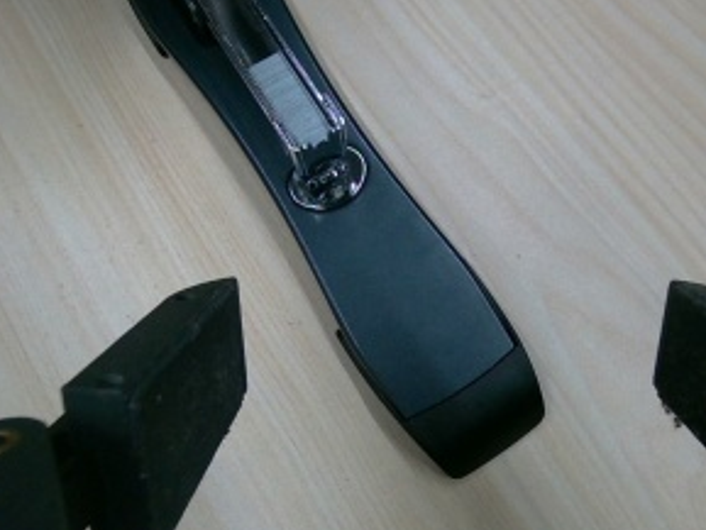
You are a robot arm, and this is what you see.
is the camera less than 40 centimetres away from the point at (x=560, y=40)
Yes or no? yes
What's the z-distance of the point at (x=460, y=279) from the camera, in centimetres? I'd say 17.3 centimetres.
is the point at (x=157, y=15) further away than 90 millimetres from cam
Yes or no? yes
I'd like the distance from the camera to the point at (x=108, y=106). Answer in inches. 8.5 inches, roughly.
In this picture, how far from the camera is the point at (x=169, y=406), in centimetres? The depth is 7.4 centimetres.
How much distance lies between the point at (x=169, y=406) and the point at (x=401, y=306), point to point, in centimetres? approx 10.7 centimetres
